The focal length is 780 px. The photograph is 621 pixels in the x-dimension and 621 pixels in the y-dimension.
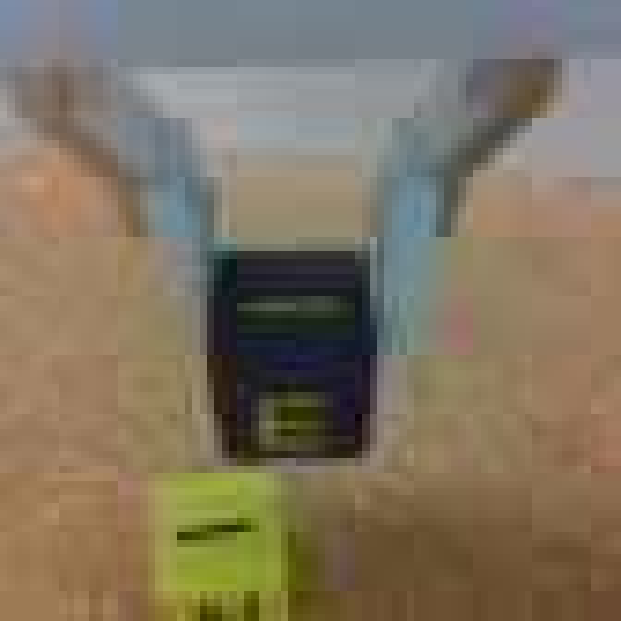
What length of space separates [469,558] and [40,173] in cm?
27.2

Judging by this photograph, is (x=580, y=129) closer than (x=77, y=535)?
No

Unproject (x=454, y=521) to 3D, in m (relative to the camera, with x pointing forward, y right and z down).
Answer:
(0.255, 0.045, 0.069)

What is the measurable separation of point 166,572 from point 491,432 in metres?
0.129

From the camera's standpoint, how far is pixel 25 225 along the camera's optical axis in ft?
1.174

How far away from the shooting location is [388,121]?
38.0 centimetres

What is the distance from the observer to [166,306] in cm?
32.3

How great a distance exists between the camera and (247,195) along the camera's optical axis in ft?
1.229

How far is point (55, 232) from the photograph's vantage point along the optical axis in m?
0.354

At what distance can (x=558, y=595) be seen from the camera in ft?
0.781

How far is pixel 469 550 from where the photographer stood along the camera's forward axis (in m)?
0.248

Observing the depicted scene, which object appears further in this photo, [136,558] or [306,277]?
[136,558]

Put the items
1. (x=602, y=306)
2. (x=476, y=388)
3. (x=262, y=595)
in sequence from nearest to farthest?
(x=262, y=595) → (x=476, y=388) → (x=602, y=306)

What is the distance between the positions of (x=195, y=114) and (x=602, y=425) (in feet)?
0.797

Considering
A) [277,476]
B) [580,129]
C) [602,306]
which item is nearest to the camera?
[277,476]

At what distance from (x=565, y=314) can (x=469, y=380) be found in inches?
2.22

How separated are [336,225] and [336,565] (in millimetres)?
166

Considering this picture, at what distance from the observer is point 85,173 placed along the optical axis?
38.5cm

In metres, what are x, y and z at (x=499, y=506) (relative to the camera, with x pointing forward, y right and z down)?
(0.259, 0.060, 0.065)

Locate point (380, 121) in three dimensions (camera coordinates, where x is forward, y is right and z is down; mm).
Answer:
(380, 31, -93)

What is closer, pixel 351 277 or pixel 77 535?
pixel 351 277

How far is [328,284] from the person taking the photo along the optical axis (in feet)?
0.586

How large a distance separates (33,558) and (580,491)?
179mm
